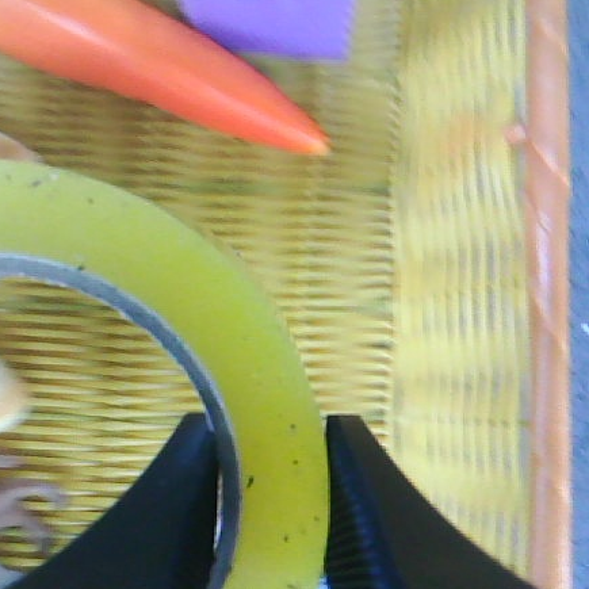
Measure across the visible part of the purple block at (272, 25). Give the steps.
Real size ≈ 5.8 cm
Endpoints: (195, 25), (352, 25)
Apparent size = 352 − 195 = 157 px
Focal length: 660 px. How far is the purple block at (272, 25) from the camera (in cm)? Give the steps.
Distance = focal length × real size ÷ apparent size = 660 × 5.8 ÷ 157 = 24.4 cm
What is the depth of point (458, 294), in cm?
23.4
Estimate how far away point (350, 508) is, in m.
0.085
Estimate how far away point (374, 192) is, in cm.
26.9
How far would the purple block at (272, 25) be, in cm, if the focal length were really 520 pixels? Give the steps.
Distance = focal length × real size ÷ apparent size = 520 × 5.8 ÷ 157 = 19.2 cm
